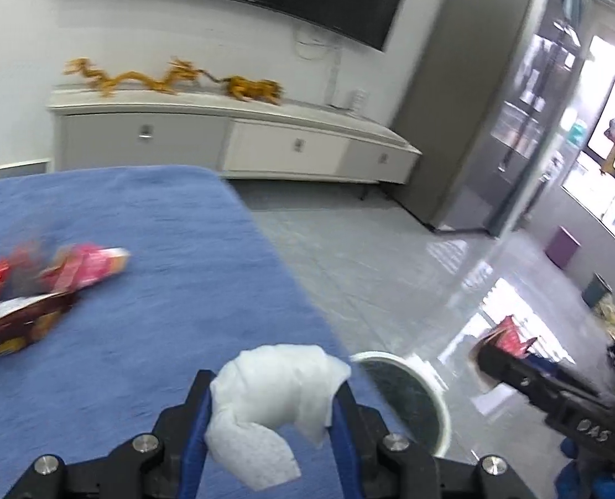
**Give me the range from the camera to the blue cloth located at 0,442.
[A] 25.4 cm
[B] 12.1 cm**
[B]

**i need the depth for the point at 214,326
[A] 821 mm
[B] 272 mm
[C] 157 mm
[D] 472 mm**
[B]

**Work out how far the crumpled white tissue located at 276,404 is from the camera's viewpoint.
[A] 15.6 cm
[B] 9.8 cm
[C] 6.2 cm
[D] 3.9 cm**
[B]

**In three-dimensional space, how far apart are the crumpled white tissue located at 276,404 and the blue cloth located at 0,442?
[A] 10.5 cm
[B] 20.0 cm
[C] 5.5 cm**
[B]

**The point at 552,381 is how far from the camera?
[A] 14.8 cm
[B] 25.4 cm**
[A]

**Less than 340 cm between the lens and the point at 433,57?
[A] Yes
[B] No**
[A]

